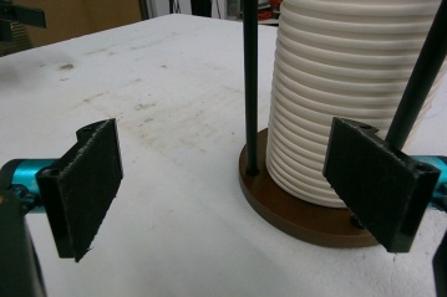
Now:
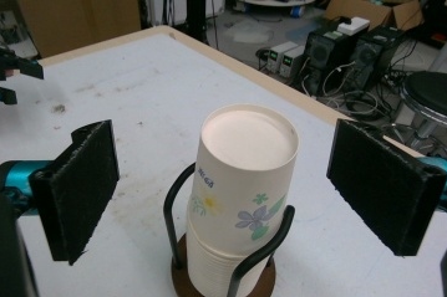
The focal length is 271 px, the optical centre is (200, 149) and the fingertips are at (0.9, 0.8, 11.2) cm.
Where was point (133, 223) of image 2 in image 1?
[170, 143]
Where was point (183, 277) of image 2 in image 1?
[263, 183]
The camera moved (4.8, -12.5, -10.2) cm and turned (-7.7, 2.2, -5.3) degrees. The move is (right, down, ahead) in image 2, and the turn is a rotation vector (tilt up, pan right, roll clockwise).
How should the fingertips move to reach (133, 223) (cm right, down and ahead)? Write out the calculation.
In image 1: (170, 143)
Lens distortion: small
Corrected for the turn = (170, 143) rotated by (7.7, -2.2, 5.3) degrees = (161, 103)
Disparity in y = 103 − 223 = -120 px
Pixels from centre = 103 − 149 = -46 px
Depth = (focal length × move down − pixels from centre × move ahead) / disparity = (271 × (-12.5) − (-46) × (-10.2)) / (-120) = (-3387.5 − 469.2) / (-120) = -3856.7 / (-120) = 32.1 cm
Right of the camera = (x − centre x) × depth / focal length = (133 − 200) × 32.1 / 271 = -7.9 cm
Down from the camera = (y − centre y) × depth / focal length = (223 − 149) × 32.1 / 271 = 8.8 cm
From the fingertips = (right, down, depth) − fingertips = (-7.9, 8.8, 32.1) − (0.9, 0.8, 11.2) = (-8.8, 8.0, 20.9) cm
Between the fingers? no
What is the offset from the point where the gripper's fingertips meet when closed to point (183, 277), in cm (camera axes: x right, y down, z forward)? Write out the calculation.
In image 1: (263, 183)
Lens distortion: small
Corrected for the turn = (263, 183) rotated by (7.7, -2.2, 5.3) degrees = (250, 151)
Disparity in y = 151 − 277 = -126 px
Pixels from centre = 151 − 149 = 2 px
Depth = (focal length × move down − pixels from centre × move ahead) / disparity = (271 × (-12.5) − 2 × (-10.2)) / (-126) = (-3387.5 − (-20.4)) / (-126) = -3367.1 / (-126) = 26.7 cm
Right of the camera = (x − centre x) × depth / focal length = (183 − 200) × 26.7 / 271 = -1.7 cm
Down from the camera = (y − centre y) × depth / focal length = (277 − 149) × 26.7 / 271 = 12.6 cm
From the fingertips = (right, down, depth) − fingertips = (-1.7, 12.6, 26.7) − (0.9, 0.8, 11.2) = (-2.6, 11.8, 15.5) cm
Between the fingers? no
